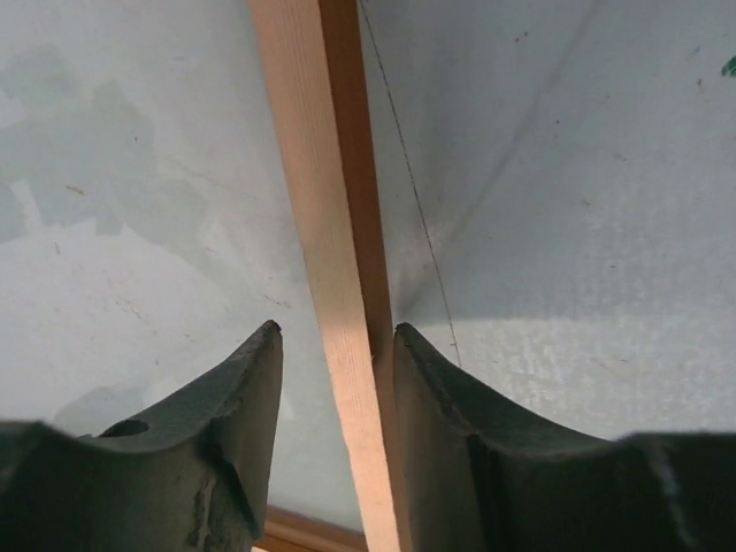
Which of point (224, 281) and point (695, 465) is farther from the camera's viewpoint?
point (224, 281)

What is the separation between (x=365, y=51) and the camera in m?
0.11

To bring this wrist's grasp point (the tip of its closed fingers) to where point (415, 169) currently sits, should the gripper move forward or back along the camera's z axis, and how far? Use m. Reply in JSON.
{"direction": "back", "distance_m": 0.026}

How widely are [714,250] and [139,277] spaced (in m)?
0.18

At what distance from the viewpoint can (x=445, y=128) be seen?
0.12 meters

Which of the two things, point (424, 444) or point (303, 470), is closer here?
point (424, 444)

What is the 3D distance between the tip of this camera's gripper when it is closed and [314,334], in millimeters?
23

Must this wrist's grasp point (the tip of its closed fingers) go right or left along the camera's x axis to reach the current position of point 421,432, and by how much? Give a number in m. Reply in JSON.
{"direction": "right", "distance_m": 0.020}

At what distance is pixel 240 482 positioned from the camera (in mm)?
82

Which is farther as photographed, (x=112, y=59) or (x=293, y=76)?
(x=112, y=59)

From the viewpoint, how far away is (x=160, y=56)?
126mm

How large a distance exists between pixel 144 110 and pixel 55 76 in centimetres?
3.0

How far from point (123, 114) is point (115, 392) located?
0.16 m

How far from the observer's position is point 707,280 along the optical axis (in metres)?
0.12

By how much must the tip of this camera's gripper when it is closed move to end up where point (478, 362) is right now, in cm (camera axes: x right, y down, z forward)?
(4.3, 1.0, 0.5)

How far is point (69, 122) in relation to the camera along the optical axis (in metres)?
0.15

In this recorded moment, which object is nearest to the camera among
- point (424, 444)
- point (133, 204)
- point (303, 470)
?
point (424, 444)

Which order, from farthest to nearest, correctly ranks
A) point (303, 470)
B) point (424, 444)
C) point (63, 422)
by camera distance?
point (63, 422), point (303, 470), point (424, 444)

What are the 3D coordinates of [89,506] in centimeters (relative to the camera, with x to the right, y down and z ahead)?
(-2.3, 1.9, 3.9)

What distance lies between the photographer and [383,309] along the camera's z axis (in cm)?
14.4

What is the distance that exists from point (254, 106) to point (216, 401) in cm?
7.7

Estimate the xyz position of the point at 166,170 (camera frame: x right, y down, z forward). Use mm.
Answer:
(-62, -32, 148)

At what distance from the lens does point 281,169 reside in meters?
0.13

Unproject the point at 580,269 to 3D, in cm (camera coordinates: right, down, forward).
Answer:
(5.3, -0.2, 12.6)

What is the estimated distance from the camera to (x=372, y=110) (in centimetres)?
11.8

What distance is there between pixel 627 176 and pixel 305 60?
0.07 meters

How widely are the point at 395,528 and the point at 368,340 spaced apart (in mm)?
96
